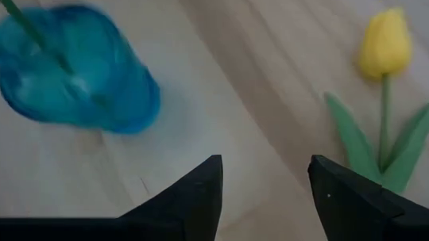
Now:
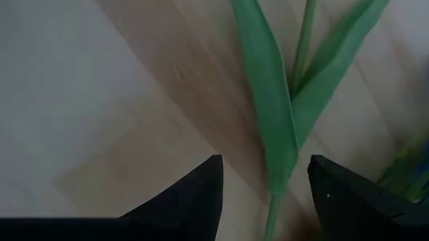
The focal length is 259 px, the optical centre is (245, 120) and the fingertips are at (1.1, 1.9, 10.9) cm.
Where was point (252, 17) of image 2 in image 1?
[348, 127]
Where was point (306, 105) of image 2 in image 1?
[393, 176]
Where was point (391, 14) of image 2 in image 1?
out of view
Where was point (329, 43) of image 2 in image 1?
[402, 137]
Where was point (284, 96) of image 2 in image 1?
[376, 172]
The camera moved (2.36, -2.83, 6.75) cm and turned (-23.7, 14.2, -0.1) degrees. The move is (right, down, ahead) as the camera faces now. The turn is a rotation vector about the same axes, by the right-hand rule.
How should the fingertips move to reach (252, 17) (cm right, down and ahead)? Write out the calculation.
Match in image 1: (348, 127)
Lens distortion: small
Corrected for the turn = (348, 127) rotated by (23.7, -14.2, 0.1) degrees = (283, 17)
Disparity in x = 283 - 252 = 31 px
Pixels from centre = 283 - 245 = 38 px
Depth = (focal length * move right - pixels from centre * move ahead) / disparity = (259 * 2.36 - 38 * 6.75) / 31 = (611.24 - 256.5) / 31 = 354.74 / 31 = 11.4 cm
Right of the camera = (x - centre x) * depth / focal length = (252 - 245) * 11.4 / 259 = 0.3 cm
Down from the camera = (y - centre y) * depth / focal length = (17 - 120) * 11.4 / 259 = -4.5 cm
From the fingertips = (right, down, depth) - fingertips = (0.3, -4.5, 11.4) - (1.1, 1.9, 10.9) = (-0.8, -6.4, 0.5) cm
Would the fingertips close on that exact spot? no
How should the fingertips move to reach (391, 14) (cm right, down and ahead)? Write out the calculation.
Match in image 1: out of view, so can't triangulate
Depth by eye ≈ 12.8 cm
Right of the camera = (x - centre x) * depth / focal length = (391 - 245) * 12.8 / 259 = 7.2 cm
Down from the camera = (y - centre y) * depth / focal length = (14 - 120) * 12.8 / 259 = -5.2 cm
From the fingertips = (right, down, depth) - fingertips = (7.2, -5.2, 12.8) - (1.1, 1.9, 10.9) = (6.1, -7.1, 1.9) cm
Would the fingertips close on that exact spot? no
